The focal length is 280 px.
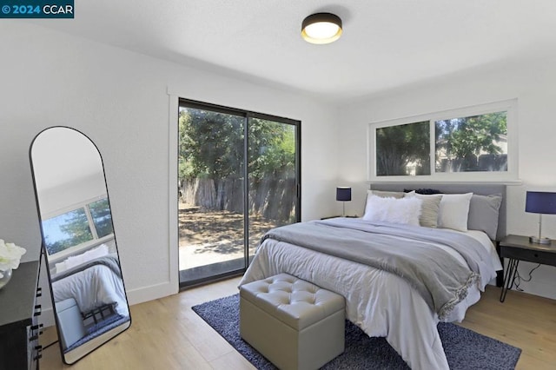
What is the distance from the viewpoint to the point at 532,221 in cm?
293

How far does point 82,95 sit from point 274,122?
2.27 meters

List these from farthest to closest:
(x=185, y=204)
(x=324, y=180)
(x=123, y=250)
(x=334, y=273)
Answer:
(x=324, y=180), (x=185, y=204), (x=123, y=250), (x=334, y=273)

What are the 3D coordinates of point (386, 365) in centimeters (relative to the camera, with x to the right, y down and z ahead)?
(70, 117, 180)

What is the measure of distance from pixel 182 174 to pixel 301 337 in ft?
7.14

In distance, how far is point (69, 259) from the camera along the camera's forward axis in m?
2.03

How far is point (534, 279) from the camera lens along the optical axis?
9.52 feet

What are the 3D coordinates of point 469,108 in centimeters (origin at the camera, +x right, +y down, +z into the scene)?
(235, -94, 340)

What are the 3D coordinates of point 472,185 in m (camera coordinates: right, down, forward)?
(2.30, 0.01, 3.29)

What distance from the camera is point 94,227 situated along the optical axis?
2.26 meters

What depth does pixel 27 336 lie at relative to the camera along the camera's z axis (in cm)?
119

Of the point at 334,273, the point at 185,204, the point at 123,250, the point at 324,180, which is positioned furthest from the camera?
the point at 324,180

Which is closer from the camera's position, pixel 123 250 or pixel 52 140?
pixel 52 140

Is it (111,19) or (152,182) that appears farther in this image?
(152,182)

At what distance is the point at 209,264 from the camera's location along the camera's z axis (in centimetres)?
340

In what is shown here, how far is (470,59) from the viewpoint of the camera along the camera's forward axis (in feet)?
9.29

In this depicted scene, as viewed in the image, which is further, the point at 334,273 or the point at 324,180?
the point at 324,180

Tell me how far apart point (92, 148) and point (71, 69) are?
2.33ft

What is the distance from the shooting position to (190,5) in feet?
6.47

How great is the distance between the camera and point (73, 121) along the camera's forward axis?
2.39 meters

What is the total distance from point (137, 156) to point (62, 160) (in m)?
0.65

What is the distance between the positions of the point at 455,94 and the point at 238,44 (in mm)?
2724

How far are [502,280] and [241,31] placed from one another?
145 inches
